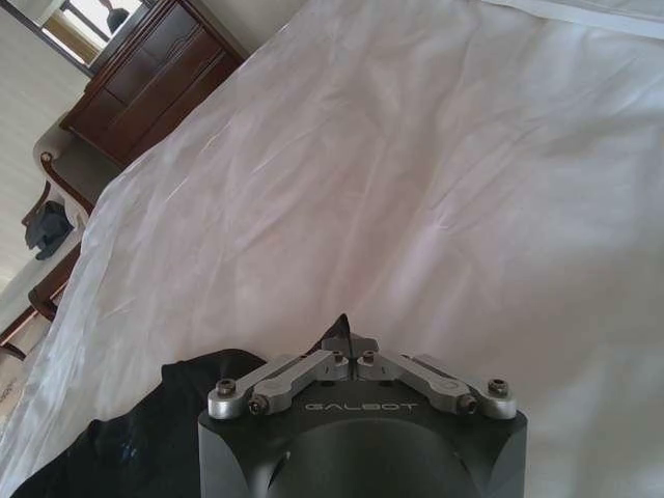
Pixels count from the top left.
The camera's distance to the spot at pixel <122, 413> comes out to 52 cm.
From where the picture was taken, the spot at pixel <119, 158> is about 280 cm away.
Comparing how far the spot at pixel <40, 223> and the spot at pixel <454, 310> are from the camera, the nearer is the spot at pixel <454, 310>.
In this photo, of the spot at pixel <119, 234> and the spot at pixel <85, 82>, the one closer to the camera is the spot at pixel <119, 234>.
Going straight from the spot at pixel <40, 223> to the spot at pixel <119, 234> covers 253 cm.
